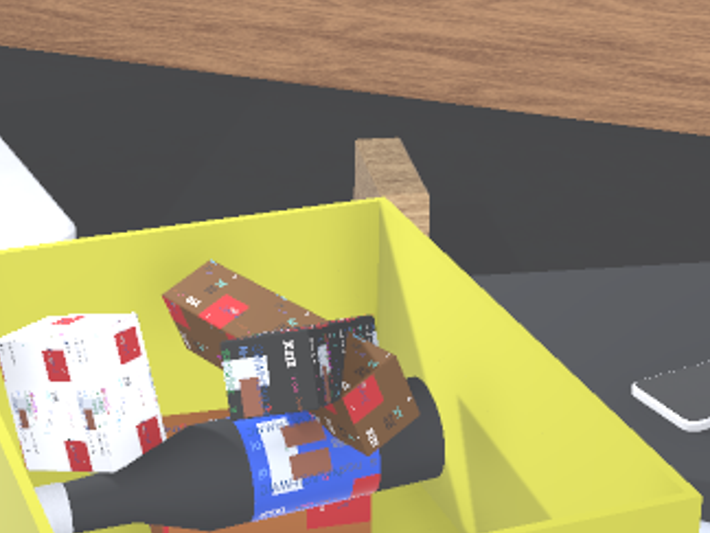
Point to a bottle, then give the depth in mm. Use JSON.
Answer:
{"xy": [246, 472], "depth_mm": 1078}

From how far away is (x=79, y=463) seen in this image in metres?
1.09

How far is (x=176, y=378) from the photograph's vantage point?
4.122 feet

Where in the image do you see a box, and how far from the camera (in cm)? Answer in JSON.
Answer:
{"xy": [290, 367], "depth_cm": 98.9}

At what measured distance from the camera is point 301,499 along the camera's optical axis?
43.17 inches

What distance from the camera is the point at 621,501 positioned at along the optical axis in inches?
39.20

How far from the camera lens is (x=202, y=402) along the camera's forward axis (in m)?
1.27

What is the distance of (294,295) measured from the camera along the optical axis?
1265 mm

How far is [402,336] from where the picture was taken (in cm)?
125.7

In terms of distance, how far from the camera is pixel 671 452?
1309 mm

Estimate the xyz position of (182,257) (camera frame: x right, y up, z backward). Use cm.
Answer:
(-10.8, 0.6, -122.4)
